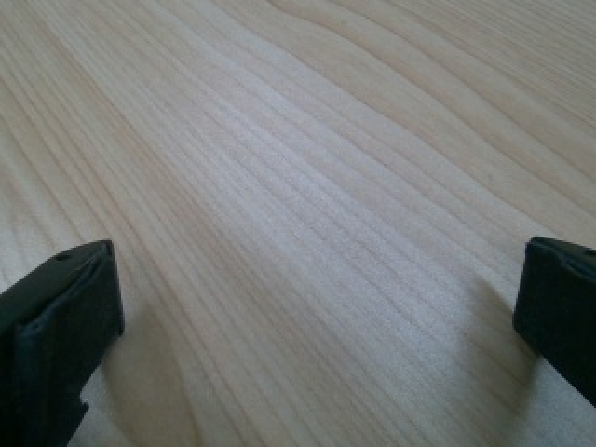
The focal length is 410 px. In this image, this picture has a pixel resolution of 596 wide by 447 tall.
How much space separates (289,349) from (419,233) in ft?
0.149

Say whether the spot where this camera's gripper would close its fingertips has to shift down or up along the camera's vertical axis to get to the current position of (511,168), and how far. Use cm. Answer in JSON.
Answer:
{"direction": "up", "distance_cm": 2.2}

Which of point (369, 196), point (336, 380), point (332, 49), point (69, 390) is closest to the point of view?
point (69, 390)

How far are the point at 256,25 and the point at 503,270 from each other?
0.372ft

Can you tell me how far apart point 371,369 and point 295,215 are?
43 millimetres

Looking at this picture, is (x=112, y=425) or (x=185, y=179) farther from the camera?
(x=185, y=179)

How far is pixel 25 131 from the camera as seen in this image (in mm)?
119

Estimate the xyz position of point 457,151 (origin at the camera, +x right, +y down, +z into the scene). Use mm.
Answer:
(47, -21, 121)

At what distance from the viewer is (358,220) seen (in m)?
0.109

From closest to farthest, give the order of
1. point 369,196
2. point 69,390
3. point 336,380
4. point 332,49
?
point 69,390
point 336,380
point 369,196
point 332,49

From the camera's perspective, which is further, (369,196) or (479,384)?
(369,196)

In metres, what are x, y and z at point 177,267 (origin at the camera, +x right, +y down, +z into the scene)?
(-0.030, 0.011, 0.101)

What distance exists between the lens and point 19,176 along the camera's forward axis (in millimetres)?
112

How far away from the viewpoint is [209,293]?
0.323 ft

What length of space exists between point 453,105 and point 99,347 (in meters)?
0.119

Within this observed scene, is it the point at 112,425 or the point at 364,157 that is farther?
the point at 364,157

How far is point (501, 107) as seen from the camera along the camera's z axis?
12.9 centimetres

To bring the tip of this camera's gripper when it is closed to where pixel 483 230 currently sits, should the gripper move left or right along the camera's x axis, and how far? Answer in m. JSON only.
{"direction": "right", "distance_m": 0.045}

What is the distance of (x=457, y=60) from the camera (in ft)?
0.454

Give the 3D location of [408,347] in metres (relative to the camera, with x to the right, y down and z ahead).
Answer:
(0.025, 0.029, 0.095)

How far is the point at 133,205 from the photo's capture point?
0.357ft

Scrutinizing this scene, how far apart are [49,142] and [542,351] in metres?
0.136

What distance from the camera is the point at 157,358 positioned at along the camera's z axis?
0.091 meters

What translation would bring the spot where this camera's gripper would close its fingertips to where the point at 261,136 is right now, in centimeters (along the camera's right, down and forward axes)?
(-1.5, -3.2, 0.8)

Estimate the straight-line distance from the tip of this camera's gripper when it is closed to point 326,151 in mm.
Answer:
29

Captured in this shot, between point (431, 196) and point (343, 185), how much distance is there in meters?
0.024

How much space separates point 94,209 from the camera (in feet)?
0.353
